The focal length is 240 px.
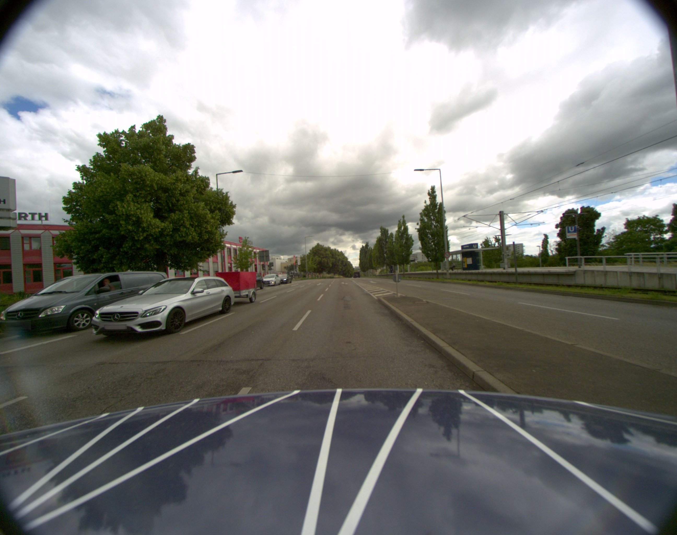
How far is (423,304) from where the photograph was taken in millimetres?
9599

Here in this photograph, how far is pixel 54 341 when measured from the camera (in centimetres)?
677

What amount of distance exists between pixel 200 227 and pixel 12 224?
41.1 ft

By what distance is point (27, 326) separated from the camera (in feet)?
21.5

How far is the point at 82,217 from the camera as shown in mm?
15104

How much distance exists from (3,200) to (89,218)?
6816 millimetres

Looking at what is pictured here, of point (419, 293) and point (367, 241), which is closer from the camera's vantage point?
point (419, 293)

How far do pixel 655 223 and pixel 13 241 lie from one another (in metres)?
107

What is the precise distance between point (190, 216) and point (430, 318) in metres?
14.9

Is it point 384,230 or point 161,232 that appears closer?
point 161,232

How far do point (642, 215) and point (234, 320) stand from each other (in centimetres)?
8844

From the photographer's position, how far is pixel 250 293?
12175 millimetres

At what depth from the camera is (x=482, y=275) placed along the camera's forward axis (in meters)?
27.0

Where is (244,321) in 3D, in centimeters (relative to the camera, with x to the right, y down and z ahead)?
(-327, 176, 816)

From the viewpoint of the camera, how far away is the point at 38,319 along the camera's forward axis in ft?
21.8

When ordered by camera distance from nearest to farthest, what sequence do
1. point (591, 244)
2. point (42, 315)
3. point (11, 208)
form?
point (42, 315), point (11, 208), point (591, 244)

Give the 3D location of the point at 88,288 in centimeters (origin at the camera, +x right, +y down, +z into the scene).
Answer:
(-933, 66, 881)

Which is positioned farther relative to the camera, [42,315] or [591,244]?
[591,244]

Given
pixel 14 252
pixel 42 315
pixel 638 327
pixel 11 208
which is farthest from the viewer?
pixel 14 252

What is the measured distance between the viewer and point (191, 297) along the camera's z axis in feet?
23.5

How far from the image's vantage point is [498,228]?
2575cm

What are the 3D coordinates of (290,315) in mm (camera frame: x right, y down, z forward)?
(-1846, 1716, 8925)

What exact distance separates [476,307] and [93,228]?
19.1 m
